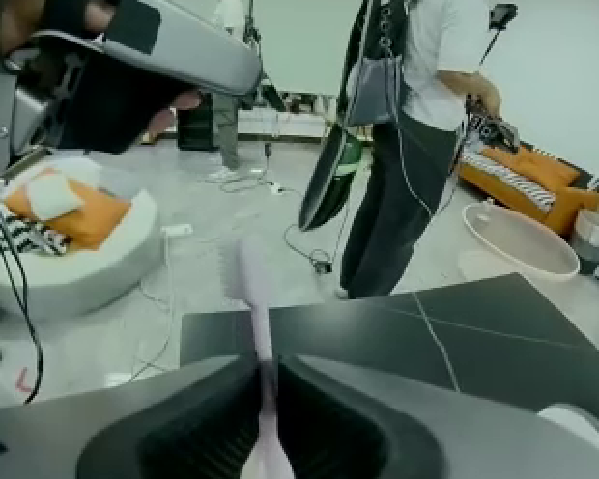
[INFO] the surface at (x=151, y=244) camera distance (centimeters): 131.7
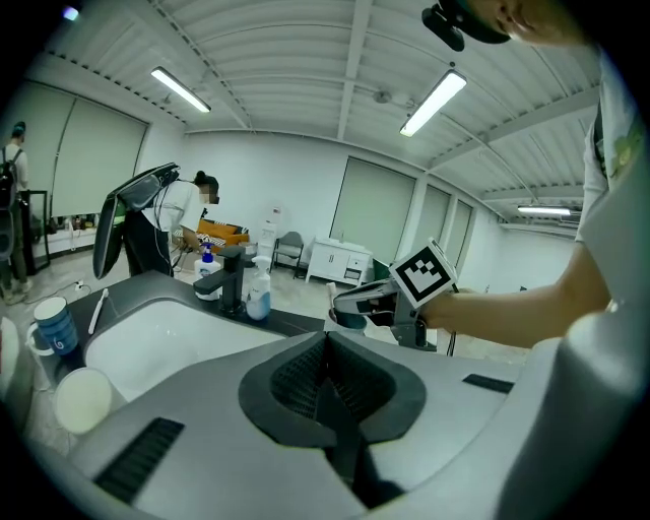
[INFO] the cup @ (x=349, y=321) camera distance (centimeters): 28.3
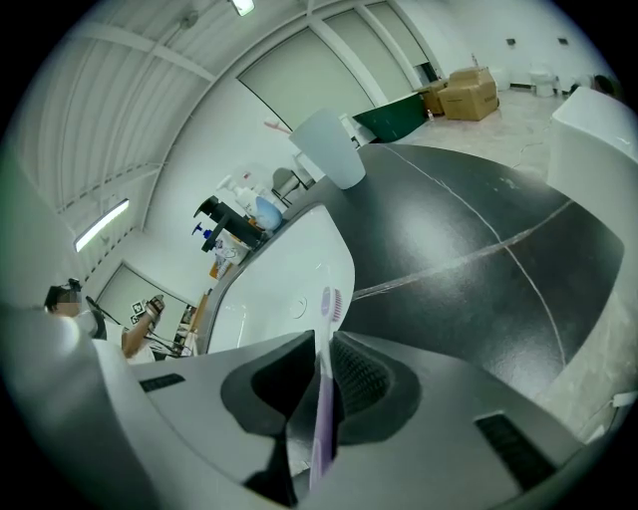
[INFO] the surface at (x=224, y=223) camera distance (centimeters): 31.6
